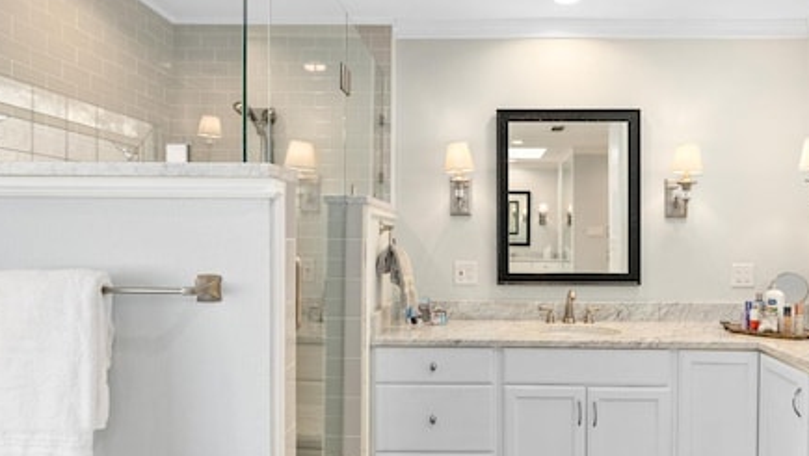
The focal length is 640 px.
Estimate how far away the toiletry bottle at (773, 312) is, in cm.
287.7
